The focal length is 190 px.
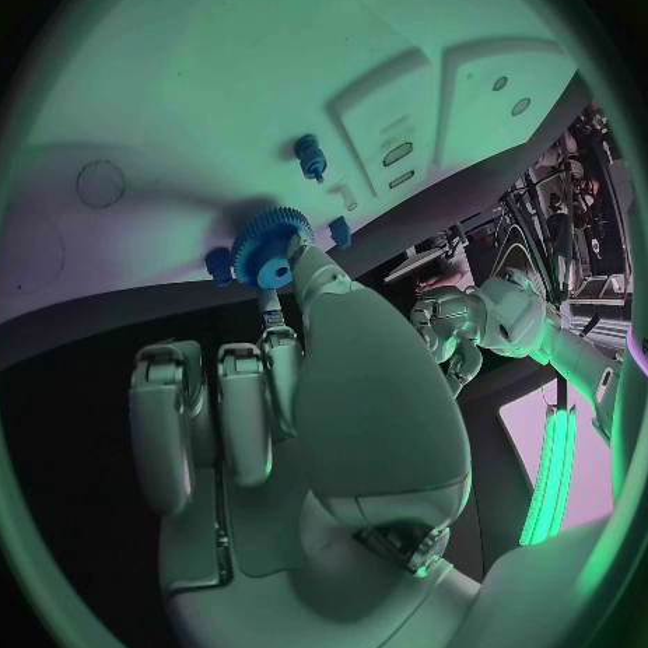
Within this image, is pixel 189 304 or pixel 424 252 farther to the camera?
pixel 424 252

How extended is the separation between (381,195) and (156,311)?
27.7 centimetres

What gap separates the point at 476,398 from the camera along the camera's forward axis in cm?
208.3

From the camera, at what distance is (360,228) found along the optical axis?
25.1cm

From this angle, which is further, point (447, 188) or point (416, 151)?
point (447, 188)

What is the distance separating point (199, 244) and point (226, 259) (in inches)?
1.01

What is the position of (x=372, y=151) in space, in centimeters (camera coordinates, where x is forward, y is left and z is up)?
(9.9, -3.1, 8.7)

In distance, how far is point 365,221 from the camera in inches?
8.87

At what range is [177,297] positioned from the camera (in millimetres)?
186

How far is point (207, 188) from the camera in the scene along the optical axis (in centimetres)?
8.0

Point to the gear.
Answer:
(272,249)

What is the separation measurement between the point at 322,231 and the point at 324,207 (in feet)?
0.148

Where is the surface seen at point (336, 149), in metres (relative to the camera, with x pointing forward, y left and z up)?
(0.097, -0.008, 0.086)

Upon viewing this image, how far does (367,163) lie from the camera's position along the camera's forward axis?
108 mm

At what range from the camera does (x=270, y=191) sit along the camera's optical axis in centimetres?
10.9

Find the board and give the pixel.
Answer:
(198, 102)

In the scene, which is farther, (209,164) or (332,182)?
(332,182)

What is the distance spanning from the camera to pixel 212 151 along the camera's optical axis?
0.063m
